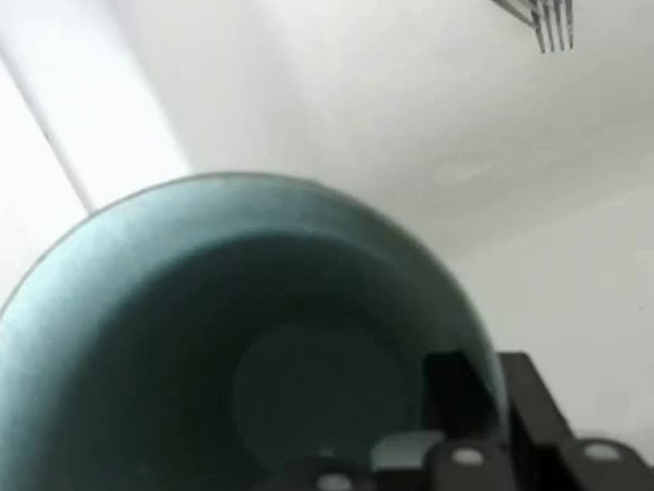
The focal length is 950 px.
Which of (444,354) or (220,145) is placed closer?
(444,354)

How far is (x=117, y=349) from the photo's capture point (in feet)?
0.616

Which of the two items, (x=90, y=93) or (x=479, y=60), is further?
(x=479, y=60)

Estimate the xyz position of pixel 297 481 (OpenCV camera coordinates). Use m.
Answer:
(-0.004, 0.030, 0.118)

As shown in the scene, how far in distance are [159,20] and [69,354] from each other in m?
0.362

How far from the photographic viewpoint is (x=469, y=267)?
56.6 cm

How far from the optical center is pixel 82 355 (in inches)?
7.08

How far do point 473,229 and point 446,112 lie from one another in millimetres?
72

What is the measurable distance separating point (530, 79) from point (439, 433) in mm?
427

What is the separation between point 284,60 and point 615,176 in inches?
7.91

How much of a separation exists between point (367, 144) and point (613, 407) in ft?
0.700

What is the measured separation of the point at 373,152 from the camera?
555mm

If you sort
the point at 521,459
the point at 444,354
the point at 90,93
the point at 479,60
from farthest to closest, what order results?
1. the point at 479,60
2. the point at 90,93
3. the point at 444,354
4. the point at 521,459

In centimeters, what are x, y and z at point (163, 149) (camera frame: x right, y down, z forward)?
(-6.3, -3.7, 36.8)

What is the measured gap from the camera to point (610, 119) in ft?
1.792

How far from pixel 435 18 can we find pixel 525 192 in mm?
113

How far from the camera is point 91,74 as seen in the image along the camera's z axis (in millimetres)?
353

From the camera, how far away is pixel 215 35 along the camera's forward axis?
51.7 cm

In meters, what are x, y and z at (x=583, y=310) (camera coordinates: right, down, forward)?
(0.144, 0.037, 0.537)

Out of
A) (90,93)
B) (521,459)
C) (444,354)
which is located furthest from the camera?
(90,93)

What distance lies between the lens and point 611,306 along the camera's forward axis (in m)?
0.533

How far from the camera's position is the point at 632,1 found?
52.8 centimetres
